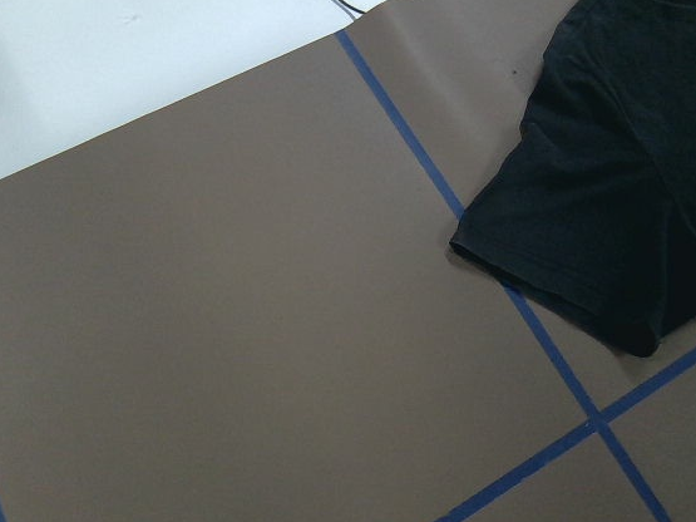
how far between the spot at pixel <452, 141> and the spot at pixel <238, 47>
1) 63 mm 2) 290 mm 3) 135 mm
2) 290 mm
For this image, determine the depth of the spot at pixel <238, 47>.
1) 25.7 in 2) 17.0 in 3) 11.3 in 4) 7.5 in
1) 25.7 in
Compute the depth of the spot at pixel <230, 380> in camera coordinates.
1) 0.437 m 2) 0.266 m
1) 0.437 m
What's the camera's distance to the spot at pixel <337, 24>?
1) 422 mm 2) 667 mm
2) 667 mm
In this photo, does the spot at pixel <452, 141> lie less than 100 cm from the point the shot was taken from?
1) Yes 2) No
1) Yes
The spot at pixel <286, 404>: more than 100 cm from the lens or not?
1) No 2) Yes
1) No
